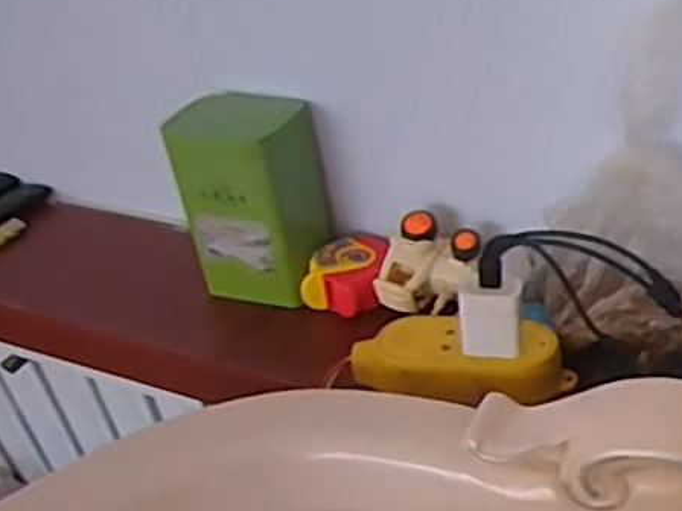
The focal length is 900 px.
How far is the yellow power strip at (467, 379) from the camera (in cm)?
58.0
